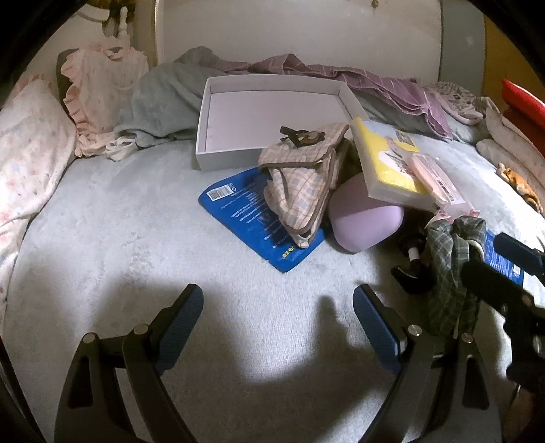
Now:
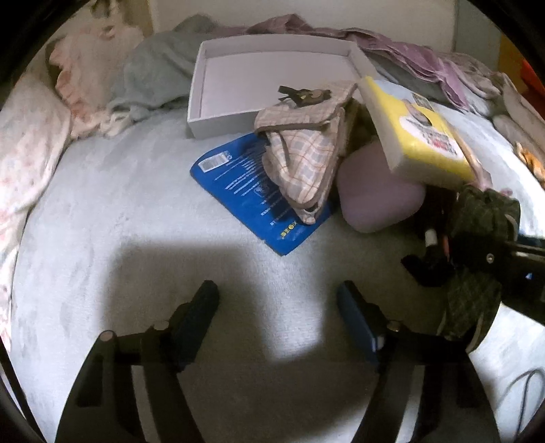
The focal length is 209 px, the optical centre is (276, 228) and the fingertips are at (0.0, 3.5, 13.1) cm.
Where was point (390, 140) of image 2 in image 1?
[372, 175]
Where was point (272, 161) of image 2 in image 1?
[273, 194]
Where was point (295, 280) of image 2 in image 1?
[295, 292]
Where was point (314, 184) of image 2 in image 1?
[308, 214]
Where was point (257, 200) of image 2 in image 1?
[260, 227]
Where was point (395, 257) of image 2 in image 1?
[382, 271]
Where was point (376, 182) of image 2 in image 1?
[362, 210]
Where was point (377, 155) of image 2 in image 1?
[362, 188]
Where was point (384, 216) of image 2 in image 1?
[369, 238]
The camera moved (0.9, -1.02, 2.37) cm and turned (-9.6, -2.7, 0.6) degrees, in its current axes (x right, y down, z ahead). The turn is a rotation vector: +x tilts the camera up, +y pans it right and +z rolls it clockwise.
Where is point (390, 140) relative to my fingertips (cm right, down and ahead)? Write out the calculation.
Same point in image 1: (372, 175)
Lens distortion: too large to triangulate
Depth by eye ≈ 9.5 cm
Right of the camera ≈ 6.2 cm
Down from the camera ≈ -4.8 cm
From the fingertips = (right, down, depth) − fingertips = (6.2, -4.8, 9.5) − (0.0, 3.5, 13.1) = (6.2, -8.3, -3.6) cm
Between the fingers? no
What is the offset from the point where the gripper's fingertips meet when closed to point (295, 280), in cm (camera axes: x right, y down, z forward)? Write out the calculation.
Same point in image 1: (295, 292)
Lens distortion: small
With the camera's turn undone = (295, 292) rotated by (9.6, 2.7, -0.6) degrees = (305, 255)
Shift in y = 255 − 280 = -25 px
Pixels from centre = 255 − 228 = 27 px
Depth = (focal length × move down − pixels from centre × move ahead) / shift = (209 × (-1.02) − 27 × 2.37) / (-25) = (-213.18 − 63.99) / (-25) = -277.17 / (-25) = 11.1 cm
Right of the camera = (x − centre x) × depth / focal length = (295 − 276) × 11.1 / 209 = 1.0 cm
Down from the camera = (y − centre y) × depth / focal length = (280 − 228) × 11.1 / 209 = 2.8 cm
From the fingertips = (right, down, depth) − fingertips = (1.0, 2.8, 11.1) − (0.0, 3.5, 13.1) = (1.0, -0.7, -2.0) cm
Between the fingers? maybe
